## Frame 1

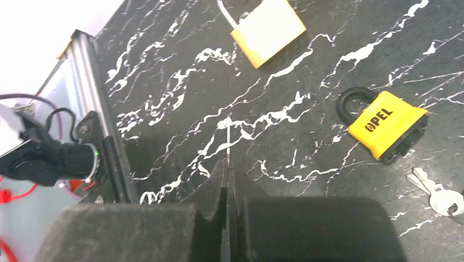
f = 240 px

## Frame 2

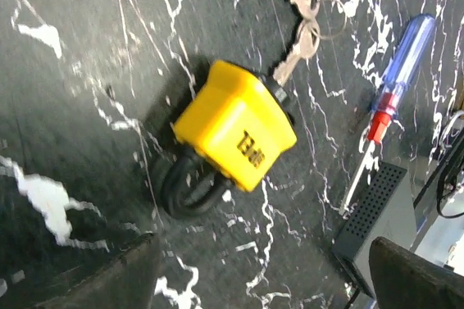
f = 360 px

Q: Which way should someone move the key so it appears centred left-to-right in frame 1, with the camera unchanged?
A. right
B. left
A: B. left
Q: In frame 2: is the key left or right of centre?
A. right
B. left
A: A. right
